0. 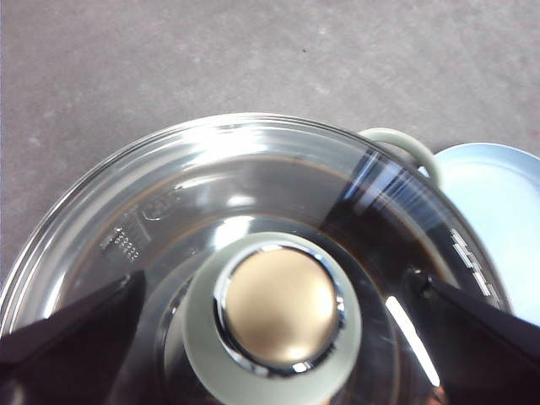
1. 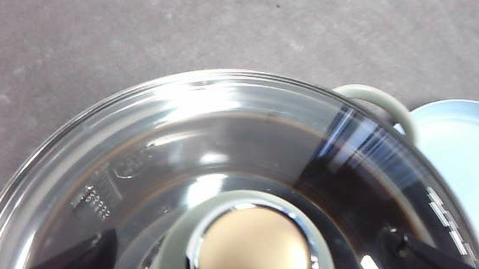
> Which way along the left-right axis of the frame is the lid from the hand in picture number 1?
Right
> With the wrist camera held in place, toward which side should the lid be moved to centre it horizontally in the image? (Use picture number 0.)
Left
